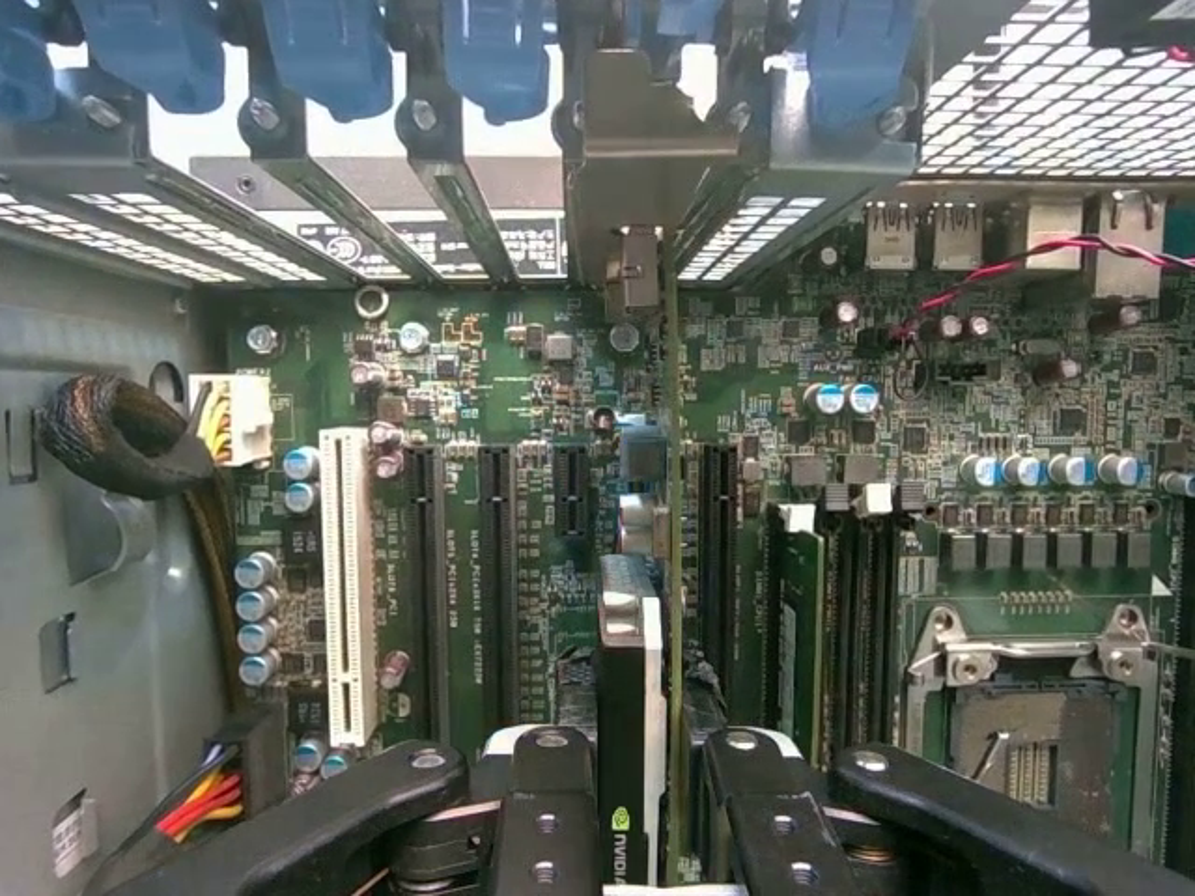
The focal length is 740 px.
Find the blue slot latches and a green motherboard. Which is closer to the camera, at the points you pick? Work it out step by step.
Blue slot latches: at (497, 45), depth ≈ 8.3 cm
Green motherboard: at (505, 374), depth ≈ 20.5 cm
Compare the depths: 8.3 < 20.5
Closer to the camera: blue slot latches
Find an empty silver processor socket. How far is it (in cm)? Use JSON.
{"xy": [1016, 702], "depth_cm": 21.4}
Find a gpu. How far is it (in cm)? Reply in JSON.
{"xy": [633, 710], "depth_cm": 12.6}
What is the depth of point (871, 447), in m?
0.21
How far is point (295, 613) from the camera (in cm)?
20.7
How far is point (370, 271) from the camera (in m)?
0.19
